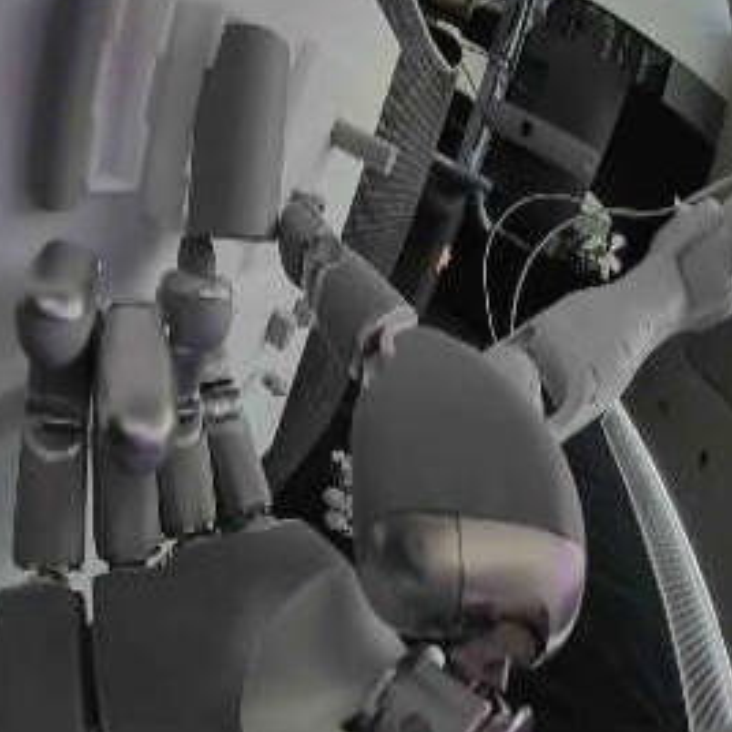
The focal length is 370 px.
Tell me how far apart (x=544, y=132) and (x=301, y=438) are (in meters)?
0.885

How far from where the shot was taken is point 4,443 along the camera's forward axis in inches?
3.63

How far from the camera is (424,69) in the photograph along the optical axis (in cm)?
37.0

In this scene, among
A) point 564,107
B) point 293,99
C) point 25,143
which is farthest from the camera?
point 564,107

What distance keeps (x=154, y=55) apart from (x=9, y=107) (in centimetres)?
4.4

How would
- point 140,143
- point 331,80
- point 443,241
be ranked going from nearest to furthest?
1. point 140,143
2. point 331,80
3. point 443,241

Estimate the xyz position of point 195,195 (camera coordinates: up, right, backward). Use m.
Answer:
(0.045, -0.055, -0.106)

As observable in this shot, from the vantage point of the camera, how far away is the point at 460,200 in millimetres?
1154

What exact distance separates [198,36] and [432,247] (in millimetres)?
1241

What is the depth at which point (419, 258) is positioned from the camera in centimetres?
129.3

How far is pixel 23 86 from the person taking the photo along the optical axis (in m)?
0.053

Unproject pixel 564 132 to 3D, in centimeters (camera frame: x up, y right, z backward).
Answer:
(47.3, 55.7, -85.7)

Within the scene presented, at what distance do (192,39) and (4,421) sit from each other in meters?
0.129

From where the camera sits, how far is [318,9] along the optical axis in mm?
151

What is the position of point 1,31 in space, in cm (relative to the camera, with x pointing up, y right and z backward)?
(6.3, -8.3, -4.1)

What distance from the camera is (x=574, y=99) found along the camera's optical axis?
33.23 inches

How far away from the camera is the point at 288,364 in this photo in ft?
1.137

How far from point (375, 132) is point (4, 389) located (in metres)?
0.318

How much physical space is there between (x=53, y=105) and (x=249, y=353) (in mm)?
202

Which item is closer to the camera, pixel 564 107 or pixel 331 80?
pixel 331 80

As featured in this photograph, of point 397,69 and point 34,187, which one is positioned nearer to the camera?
point 34,187

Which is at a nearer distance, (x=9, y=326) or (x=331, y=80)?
(x=9, y=326)

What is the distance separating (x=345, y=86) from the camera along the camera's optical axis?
212 millimetres
